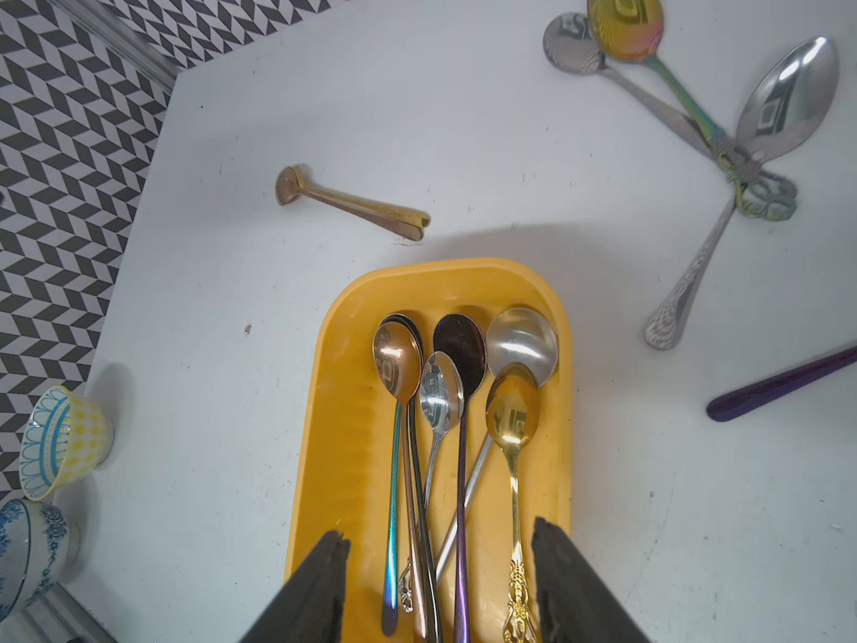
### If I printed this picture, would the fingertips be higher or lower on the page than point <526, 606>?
higher

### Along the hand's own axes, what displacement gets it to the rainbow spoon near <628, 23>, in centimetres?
right 14.7 cm; up 15.7 cm; forward 25.7 cm

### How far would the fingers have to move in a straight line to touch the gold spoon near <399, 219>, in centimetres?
about 25.5 cm

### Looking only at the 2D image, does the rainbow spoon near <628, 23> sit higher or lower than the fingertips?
higher

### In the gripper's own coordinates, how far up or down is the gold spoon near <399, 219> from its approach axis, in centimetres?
up 3.1 cm

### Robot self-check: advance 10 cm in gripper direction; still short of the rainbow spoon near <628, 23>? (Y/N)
Y

